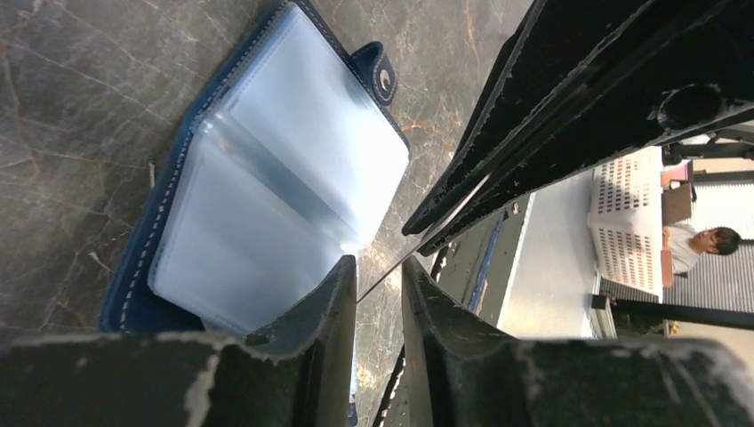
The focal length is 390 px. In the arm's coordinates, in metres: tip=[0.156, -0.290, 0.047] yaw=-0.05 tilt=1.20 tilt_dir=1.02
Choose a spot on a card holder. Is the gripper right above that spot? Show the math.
Card holder: pixel (276, 186)
Where the gripper would land: (320, 260)
Gap right in the picture ≈ -0.024 m
Gap up in the picture ≈ 0.031 m
Picture right, in the arm's axes = (cos(yaw), sin(yaw)) = (cos(-0.05), sin(-0.05)) = (0.999, -0.050)
Picture up, in the arm's axes = (-sin(yaw), cos(yaw)) = (0.050, 0.999)
Move = gap right × picture right + gap up × picture up = -0.024 × (0.999, -0.050) + 0.031 × (0.050, 0.999) = (-0.022, 0.032) m
Target = tip + move = (0.156, -0.290) + (-0.022, 0.032) = (0.134, -0.258) m
Length of the move = √((-0.022)² + 0.032²) = 0.039 m
Lined up (within 0.02 m)? 0.039 ≥ 0.02, so no
